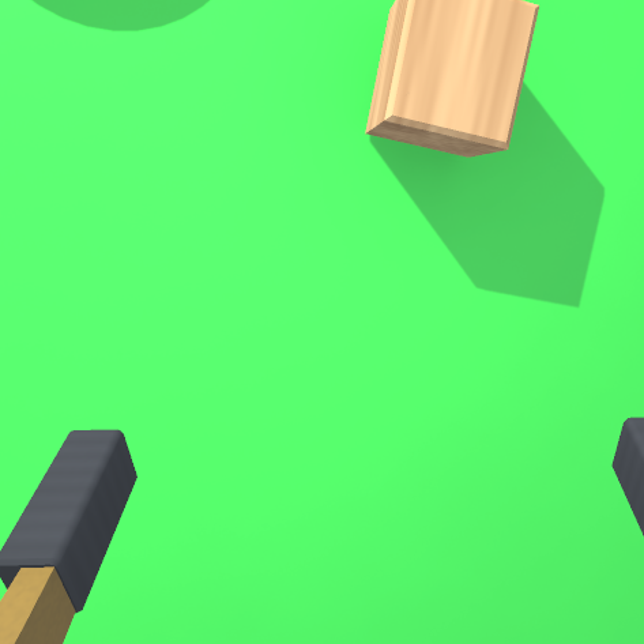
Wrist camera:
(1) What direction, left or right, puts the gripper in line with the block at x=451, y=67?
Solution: My answer: right.
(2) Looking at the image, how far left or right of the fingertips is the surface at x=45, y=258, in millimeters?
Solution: Probably 86 millimeters to the left.
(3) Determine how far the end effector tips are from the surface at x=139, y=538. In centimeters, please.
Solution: 11.5 centimeters away.
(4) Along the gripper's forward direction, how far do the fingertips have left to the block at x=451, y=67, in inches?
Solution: Approx. 2.9 inches.
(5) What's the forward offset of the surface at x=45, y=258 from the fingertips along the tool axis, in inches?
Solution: About 2.9 inches along the axis.
